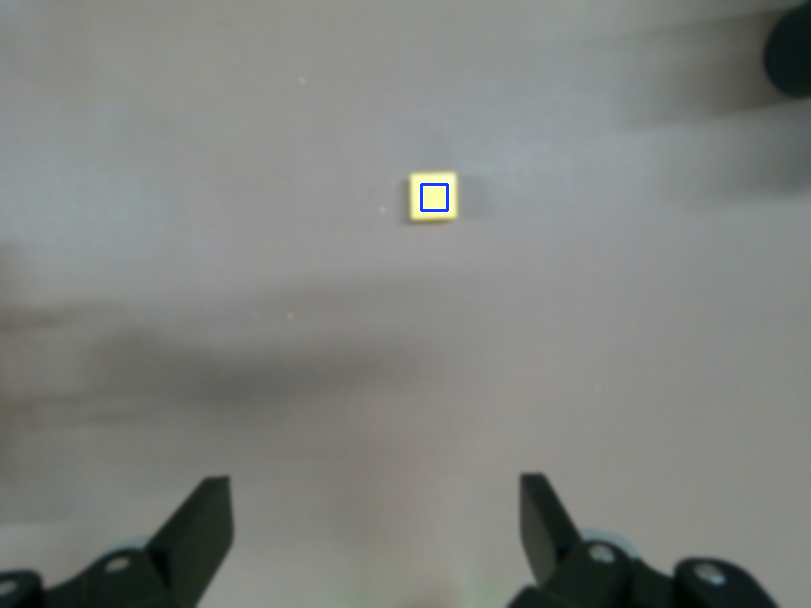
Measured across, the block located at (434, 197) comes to 5.4 centimetres.
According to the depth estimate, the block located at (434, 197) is 53.8 centimetres from the camera.
